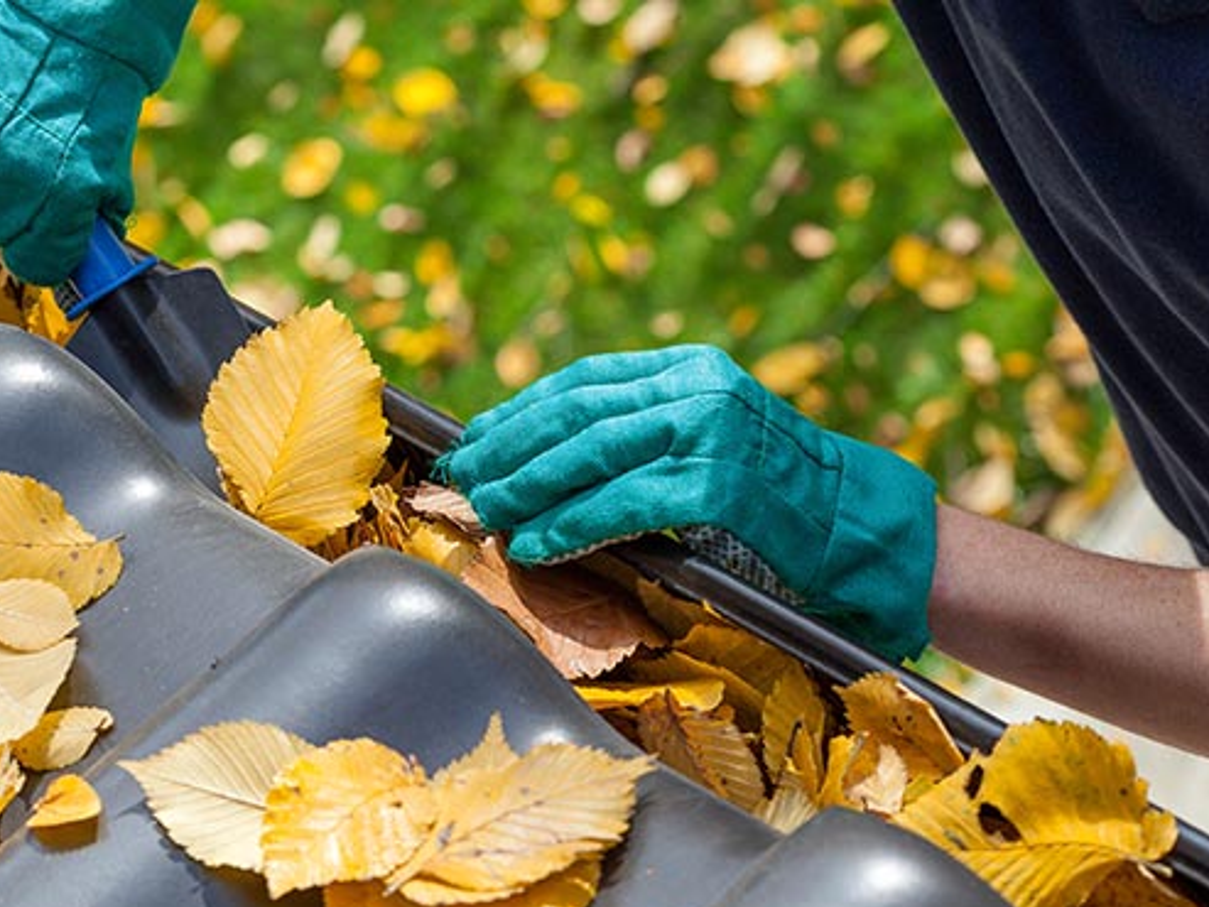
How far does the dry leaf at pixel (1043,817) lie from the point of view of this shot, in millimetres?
1115
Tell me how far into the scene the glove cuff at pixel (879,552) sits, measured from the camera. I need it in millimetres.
1315
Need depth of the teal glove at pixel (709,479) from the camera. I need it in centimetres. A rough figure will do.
126
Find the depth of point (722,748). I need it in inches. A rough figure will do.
47
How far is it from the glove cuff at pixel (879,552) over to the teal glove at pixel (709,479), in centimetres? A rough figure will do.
10
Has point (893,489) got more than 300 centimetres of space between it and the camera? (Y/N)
N
